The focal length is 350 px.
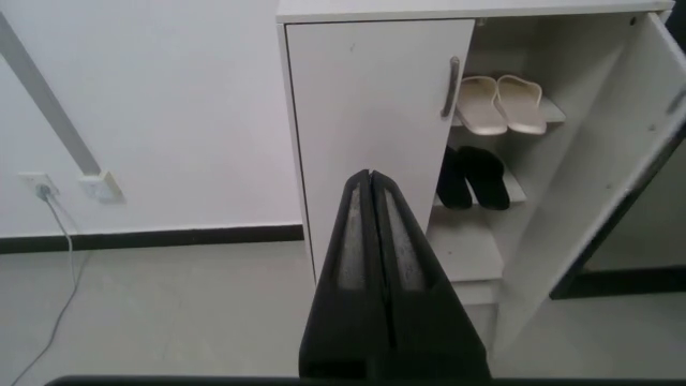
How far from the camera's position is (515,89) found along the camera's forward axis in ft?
2.035

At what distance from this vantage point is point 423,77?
47.5cm

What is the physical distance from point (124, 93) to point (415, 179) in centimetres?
62.9

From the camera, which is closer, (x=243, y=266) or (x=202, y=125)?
(x=202, y=125)

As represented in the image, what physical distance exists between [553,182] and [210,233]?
88.5 centimetres

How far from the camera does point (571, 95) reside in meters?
0.588

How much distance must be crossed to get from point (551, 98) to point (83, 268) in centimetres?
126.5

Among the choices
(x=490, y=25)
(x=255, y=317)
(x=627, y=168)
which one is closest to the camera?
(x=627, y=168)

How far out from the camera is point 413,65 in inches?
18.16

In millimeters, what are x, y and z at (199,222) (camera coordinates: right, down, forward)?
(-414, 72, 1021)

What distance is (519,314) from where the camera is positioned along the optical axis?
830 millimetres

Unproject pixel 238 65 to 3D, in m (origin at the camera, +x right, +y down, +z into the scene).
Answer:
(-0.210, -0.268, 0.711)

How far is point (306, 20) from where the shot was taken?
1.336 feet

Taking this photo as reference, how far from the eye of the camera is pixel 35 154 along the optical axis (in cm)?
83.0

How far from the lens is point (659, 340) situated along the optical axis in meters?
0.883

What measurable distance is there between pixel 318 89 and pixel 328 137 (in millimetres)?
80

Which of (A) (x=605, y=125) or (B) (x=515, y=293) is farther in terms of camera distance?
(B) (x=515, y=293)

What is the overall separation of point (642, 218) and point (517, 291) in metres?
0.309

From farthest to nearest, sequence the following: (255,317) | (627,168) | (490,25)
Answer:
(255,317)
(490,25)
(627,168)

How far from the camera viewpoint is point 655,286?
968mm

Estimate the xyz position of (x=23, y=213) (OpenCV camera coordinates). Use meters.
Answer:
(-0.877, 0.045, 0.959)

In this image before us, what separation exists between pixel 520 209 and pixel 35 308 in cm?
125.3

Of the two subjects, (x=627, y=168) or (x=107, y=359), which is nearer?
(x=627, y=168)
